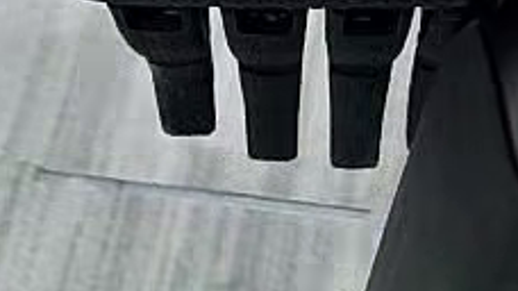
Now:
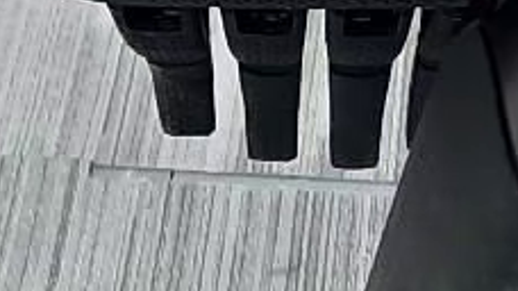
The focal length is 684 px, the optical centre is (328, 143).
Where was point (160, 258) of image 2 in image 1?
[100, 267]
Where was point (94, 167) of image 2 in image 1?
[41, 171]
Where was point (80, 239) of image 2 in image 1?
[20, 243]
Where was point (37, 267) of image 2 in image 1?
out of view
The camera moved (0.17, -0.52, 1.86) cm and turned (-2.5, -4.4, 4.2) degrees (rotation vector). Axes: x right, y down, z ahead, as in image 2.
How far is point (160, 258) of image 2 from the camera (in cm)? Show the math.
Match in image 1: (100, 267)
Lens distortion: small
Corrected for the turn = (100, 267) rotated by (2.5, 4.4, -4.2) degrees = (167, 248)
Shift in y = 248 − 258 = -10 px
Pixels from centre = 248 − 143 = 105 px
Depth = (focal length × move down − pixels from centre × move ahead) / shift = (684 × (-0.52) − 105 × 1.86) / (-10) = (-355.68 − 195.3) / (-10) = -550.98 / (-10) = 55.1 cm
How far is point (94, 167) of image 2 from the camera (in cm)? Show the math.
Match in image 1: (41, 171)
Lens distortion: small
Corrected for the turn = (41, 171) rotated by (2.5, 4.4, -4.2) degrees = (103, 159)
Shift in x = 103 − 94 = 9 px, too small to triangulate
Estimated depth ≈ 59.2 cm
